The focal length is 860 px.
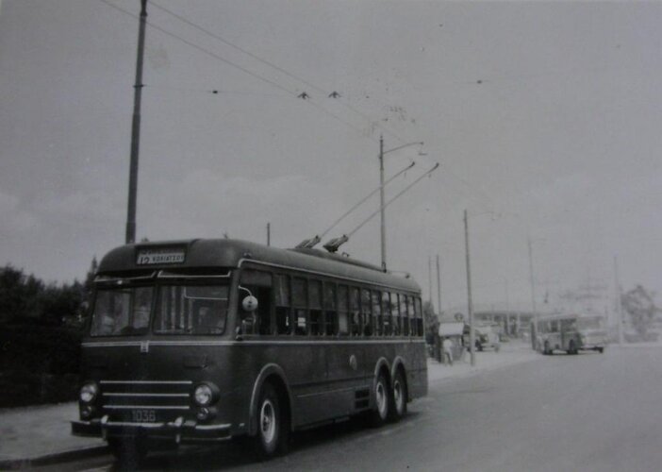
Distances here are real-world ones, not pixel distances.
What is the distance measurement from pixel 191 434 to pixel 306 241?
6159 millimetres

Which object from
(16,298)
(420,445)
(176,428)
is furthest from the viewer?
(16,298)

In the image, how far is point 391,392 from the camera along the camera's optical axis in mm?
16359

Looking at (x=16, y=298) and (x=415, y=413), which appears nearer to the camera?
(x=415, y=413)

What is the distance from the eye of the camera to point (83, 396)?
10625mm

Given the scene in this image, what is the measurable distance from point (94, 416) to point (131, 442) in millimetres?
661

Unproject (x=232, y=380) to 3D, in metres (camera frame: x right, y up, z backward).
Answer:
(-1.17, -1.72, -10.30)

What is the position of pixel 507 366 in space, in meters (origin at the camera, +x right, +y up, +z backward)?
(8.11, -5.99, -39.66)

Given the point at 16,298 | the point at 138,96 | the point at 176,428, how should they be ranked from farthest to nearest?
the point at 16,298
the point at 138,96
the point at 176,428

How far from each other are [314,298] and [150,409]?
11.9 ft

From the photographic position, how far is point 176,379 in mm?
10203

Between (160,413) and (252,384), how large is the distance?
1.20 metres

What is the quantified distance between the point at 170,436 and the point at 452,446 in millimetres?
4127

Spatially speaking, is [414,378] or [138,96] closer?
[138,96]

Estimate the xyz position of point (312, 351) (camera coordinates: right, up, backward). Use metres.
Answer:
(-0.27, -1.71, -12.77)

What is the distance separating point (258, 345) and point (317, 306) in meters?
2.30

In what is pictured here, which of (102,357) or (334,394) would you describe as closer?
(102,357)

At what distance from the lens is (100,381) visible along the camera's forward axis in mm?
10625

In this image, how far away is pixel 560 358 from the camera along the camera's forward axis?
4712cm

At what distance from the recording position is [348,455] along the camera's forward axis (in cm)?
1159

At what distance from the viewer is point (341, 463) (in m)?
10.8

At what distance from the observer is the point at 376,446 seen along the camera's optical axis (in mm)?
12547

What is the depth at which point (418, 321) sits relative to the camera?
1895cm
